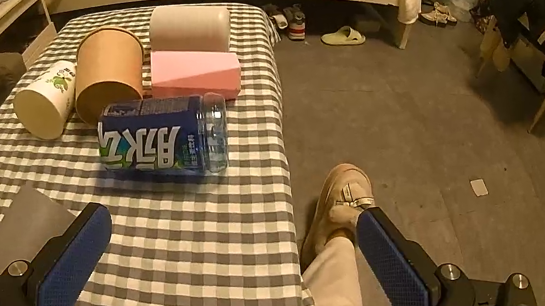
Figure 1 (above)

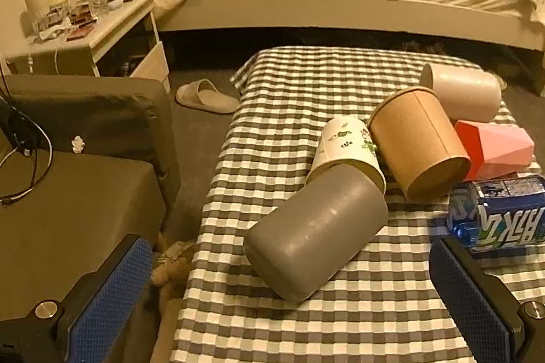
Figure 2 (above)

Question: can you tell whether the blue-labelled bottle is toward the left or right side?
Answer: right

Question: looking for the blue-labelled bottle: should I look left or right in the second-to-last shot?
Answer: left

